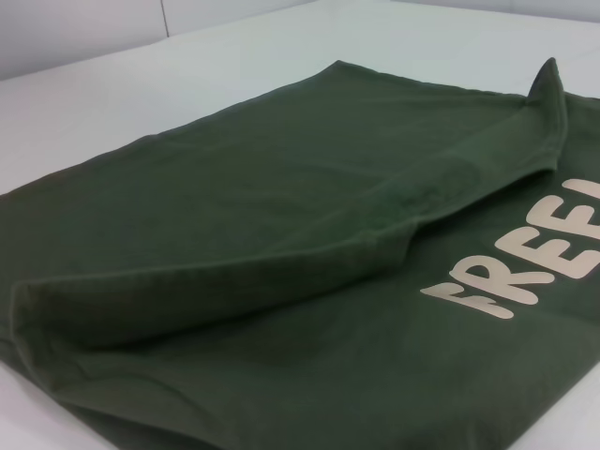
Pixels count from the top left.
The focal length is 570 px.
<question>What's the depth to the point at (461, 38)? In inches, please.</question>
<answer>31.1in.</answer>
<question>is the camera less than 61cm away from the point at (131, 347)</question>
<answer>Yes.</answer>
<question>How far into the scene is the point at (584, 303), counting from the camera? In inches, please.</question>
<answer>11.6in.</answer>
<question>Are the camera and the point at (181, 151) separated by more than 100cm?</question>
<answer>No.</answer>
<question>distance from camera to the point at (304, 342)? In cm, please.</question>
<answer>28.6cm.</answer>
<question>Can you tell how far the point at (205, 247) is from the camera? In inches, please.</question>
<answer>14.7in.</answer>
